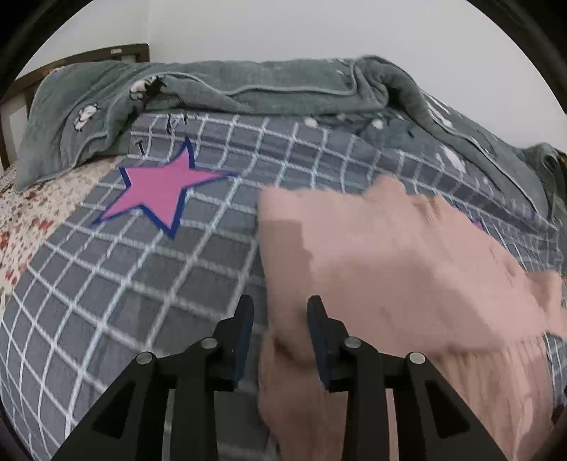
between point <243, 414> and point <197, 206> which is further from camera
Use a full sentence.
Between point <243, 414> and point <197, 206>, the object deeper in the scene is point <197, 206>.
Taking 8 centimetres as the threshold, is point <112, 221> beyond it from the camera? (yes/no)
Yes.
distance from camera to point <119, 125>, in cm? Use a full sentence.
The scene depth at point <119, 125> is 27.4 centimetres.
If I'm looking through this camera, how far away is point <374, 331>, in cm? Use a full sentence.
The camera sees point <374, 331> at a depth of 12.3 centimetres.
